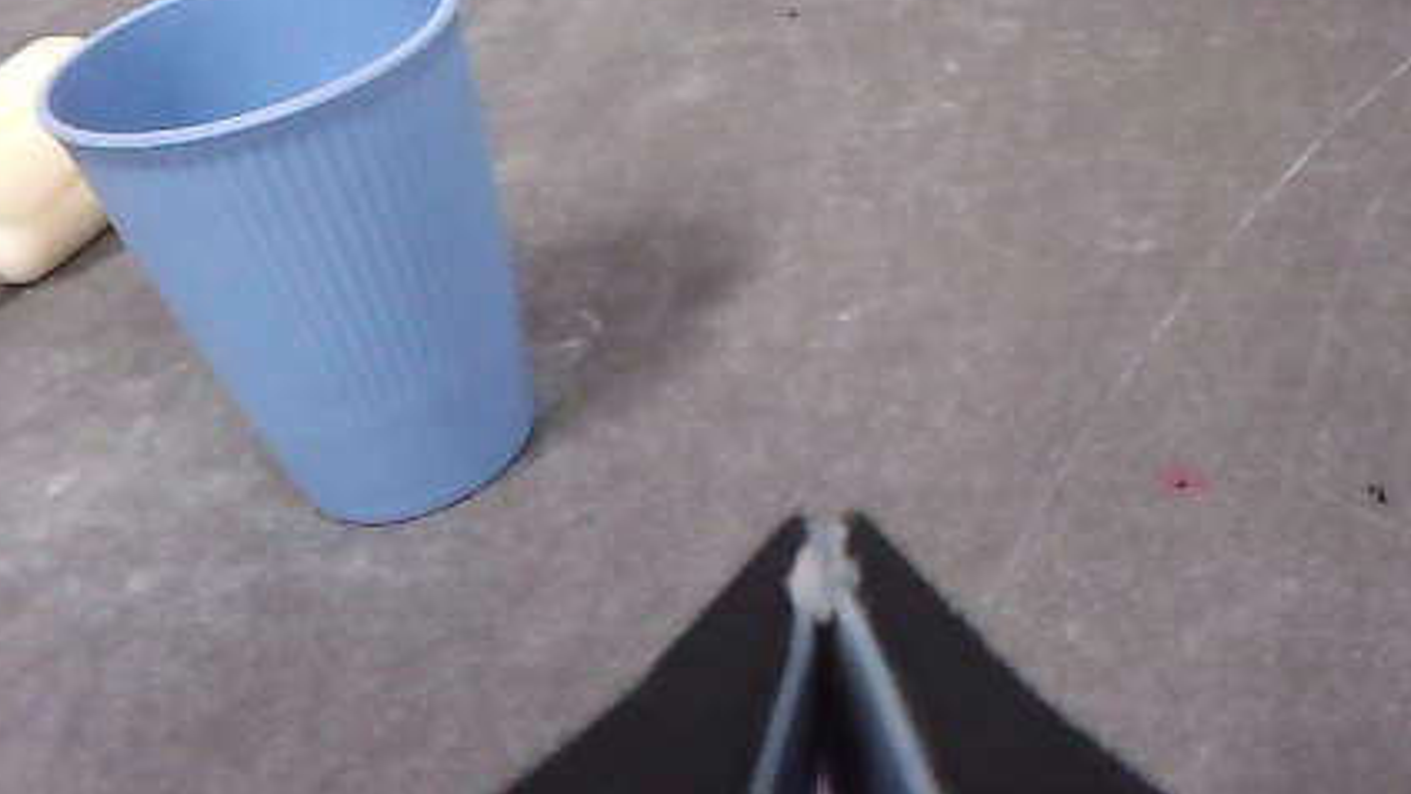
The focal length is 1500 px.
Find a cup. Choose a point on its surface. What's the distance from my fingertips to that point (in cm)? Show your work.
Where the fingertips would meet: at (825, 552), depth ≈ 13.4 cm
Cup: at (318, 251), depth ≈ 29.2 cm
Forward = object depth - fingertip depth = 29.2 - 13.4 = 15.8 cm
Right of the fingertips ≈ -9.9 cm
Down from the fingertips ≈ -2.8 cm
Straight-line distance = √(forward² + right² + down²) = √(15.8² + (-9.9)² + (-2.8)²) = 18.9 cm
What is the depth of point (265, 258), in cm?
29.1
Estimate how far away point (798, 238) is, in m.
0.403
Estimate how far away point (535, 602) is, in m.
0.307
